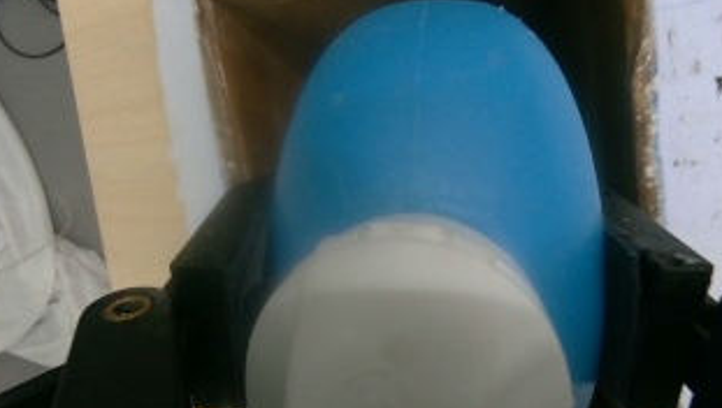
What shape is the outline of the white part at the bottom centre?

Rounded, like a dome

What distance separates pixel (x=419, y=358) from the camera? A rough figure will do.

6 centimeters.

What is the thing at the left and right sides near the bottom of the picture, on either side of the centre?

Your black gripper's jaws

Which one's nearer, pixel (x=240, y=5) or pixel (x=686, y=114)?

Pixel (x=240, y=5).

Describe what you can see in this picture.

A smooth blue object with a rounded end and a white part, which looks like a plastic bottle with a cap, sits between the black jaws of the gripper. Behind it is what looks like an open brown box. Off to the left are a pale wooden surface, some white material and a grey floor.

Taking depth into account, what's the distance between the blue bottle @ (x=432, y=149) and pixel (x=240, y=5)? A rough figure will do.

8 centimeters.

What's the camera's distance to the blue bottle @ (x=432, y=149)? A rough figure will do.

7 centimeters.

